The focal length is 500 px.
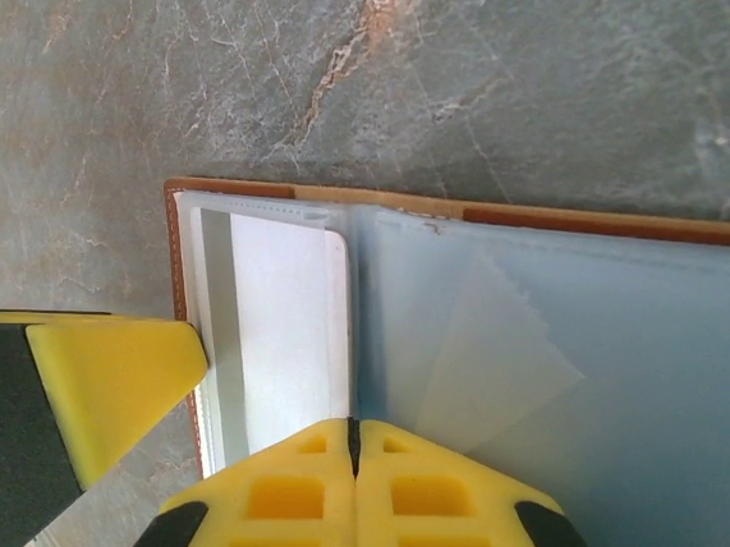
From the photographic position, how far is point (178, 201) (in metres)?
0.14

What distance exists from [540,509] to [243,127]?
97 millimetres

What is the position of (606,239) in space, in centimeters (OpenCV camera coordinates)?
(3.0, -0.4, 6.3)

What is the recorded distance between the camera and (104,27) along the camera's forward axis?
0.15 metres

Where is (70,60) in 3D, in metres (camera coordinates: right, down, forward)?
(-0.109, -0.079, 0.181)

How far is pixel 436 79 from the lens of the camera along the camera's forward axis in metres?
0.08

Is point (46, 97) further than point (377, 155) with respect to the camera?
Yes

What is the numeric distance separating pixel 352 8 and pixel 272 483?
7.8 centimetres

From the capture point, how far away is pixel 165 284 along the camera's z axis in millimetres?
167

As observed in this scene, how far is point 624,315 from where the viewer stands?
0.202ft

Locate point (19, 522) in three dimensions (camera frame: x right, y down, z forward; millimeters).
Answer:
(-68, 49, 98)

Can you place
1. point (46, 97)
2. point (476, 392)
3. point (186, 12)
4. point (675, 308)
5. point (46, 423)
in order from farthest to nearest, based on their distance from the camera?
point (46, 97), point (186, 12), point (46, 423), point (476, 392), point (675, 308)

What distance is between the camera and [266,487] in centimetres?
7.1

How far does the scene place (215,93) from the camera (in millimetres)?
120

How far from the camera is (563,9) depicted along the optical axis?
63 millimetres

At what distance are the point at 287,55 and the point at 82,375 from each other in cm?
7.9

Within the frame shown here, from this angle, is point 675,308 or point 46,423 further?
point 46,423

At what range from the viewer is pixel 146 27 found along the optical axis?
0.446 feet

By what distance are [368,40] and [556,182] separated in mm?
41

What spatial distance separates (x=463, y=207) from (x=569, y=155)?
0.02m

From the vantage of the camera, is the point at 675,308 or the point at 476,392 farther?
the point at 476,392

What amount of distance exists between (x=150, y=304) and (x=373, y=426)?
124mm

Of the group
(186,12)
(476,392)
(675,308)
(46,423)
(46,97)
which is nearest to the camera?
(675,308)
